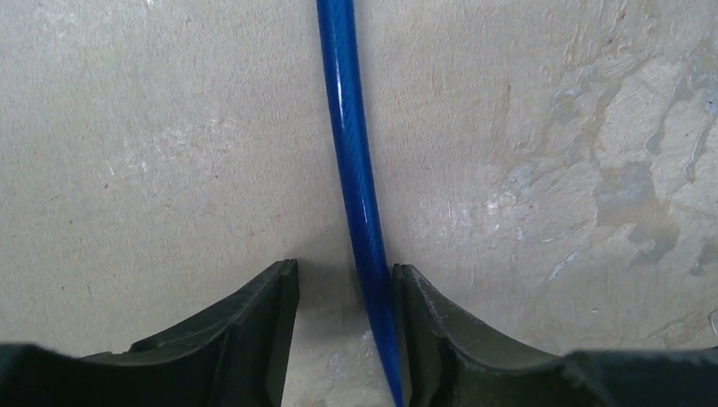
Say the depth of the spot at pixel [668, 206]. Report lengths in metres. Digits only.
0.154
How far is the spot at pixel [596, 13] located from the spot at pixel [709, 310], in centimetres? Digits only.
14.0
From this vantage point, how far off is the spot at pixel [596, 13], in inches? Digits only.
5.3
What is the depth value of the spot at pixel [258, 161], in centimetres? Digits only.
14.1
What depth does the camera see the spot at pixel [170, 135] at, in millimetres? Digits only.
137
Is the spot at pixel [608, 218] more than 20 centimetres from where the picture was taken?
No.
